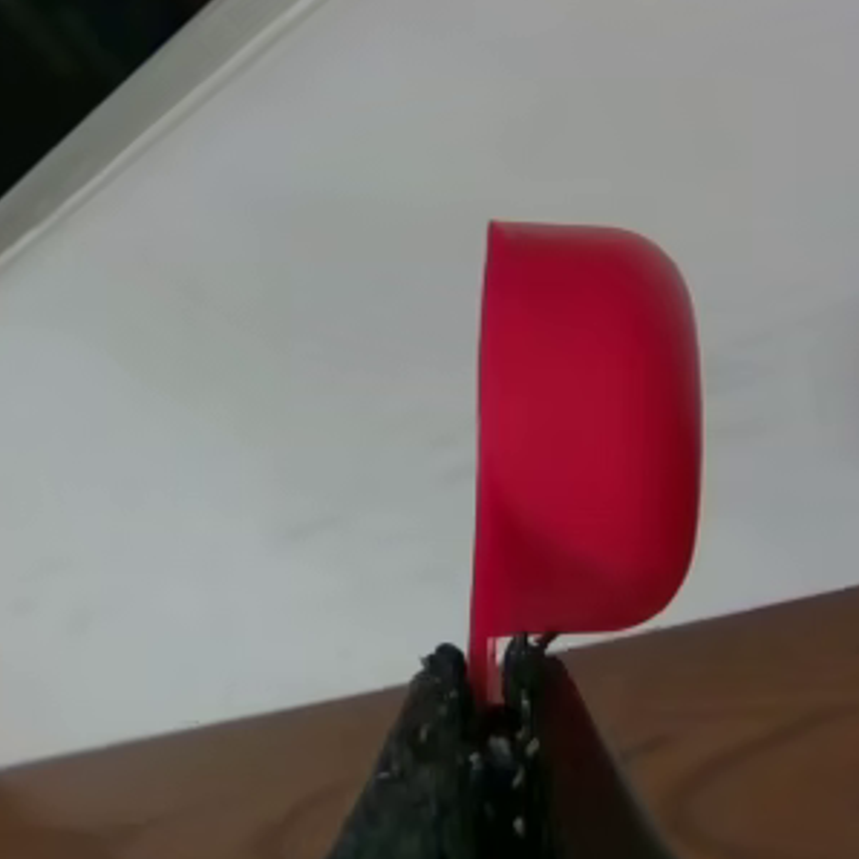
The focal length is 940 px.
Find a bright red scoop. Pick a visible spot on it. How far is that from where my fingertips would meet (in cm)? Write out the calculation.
Where the fingertips would meet: pixel (464, 750), depth ≈ 9.5 cm
Bright red scoop: pixel (586, 465), depth ≈ 9.7 cm
Forward = object depth - fingertip depth = 9.7 - 9.5 = 0.2 cm
Right of the fingertips ≈ 1.3 cm
Down from the fingertips ≈ -2.9 cm
Total distance = sqrt(forward^2 + right^2 + down^2) = sqrt(0.2^2 + 1.3^2 + (-2.9)^2) = 3.2 cm
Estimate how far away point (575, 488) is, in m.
0.097
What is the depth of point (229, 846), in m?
0.620
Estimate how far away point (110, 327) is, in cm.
47.1
